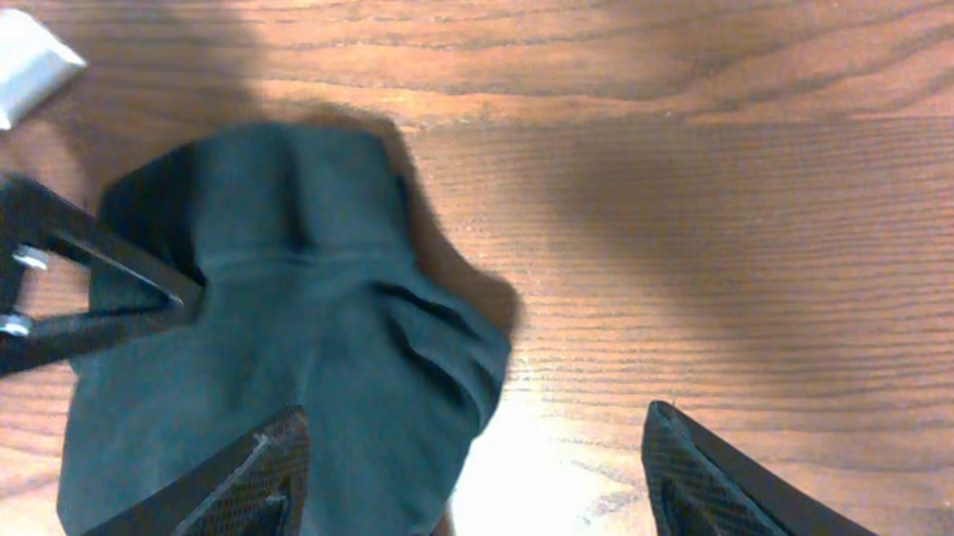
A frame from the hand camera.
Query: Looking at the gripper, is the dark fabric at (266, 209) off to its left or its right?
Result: left
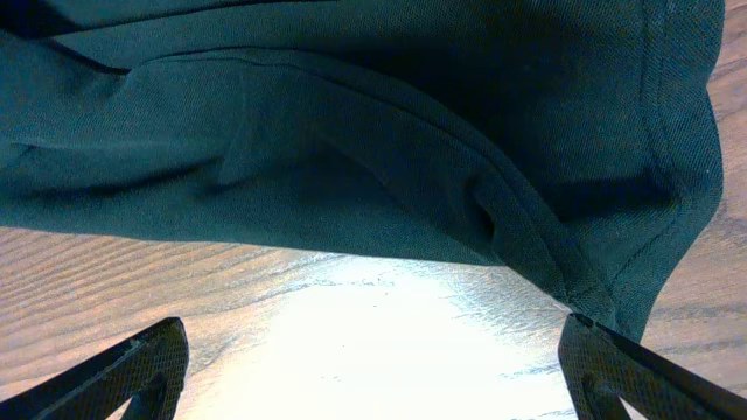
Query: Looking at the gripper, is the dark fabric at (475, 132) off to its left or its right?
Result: right
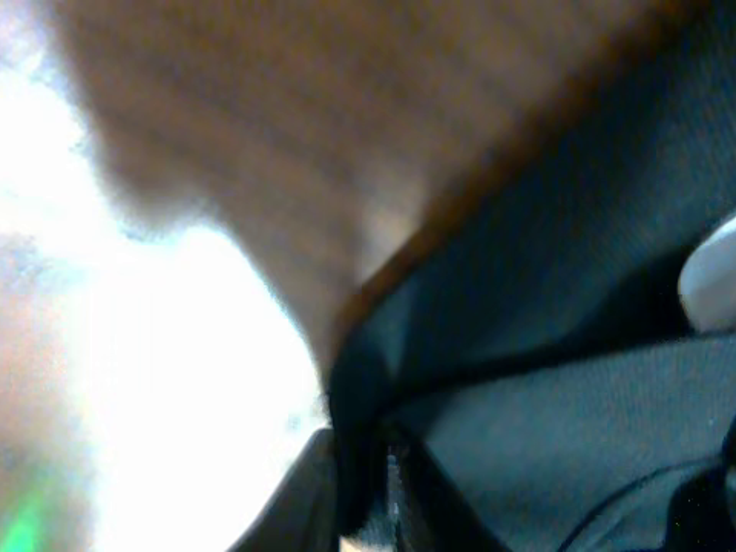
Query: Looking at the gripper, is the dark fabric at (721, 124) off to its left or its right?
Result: right
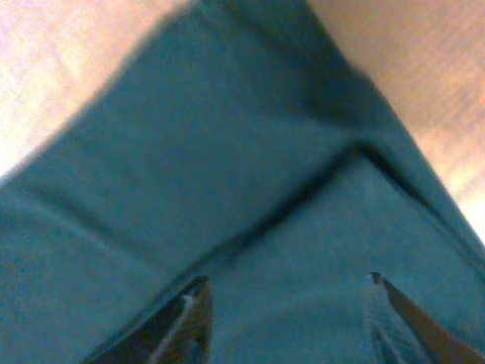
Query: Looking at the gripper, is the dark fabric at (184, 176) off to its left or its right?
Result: left
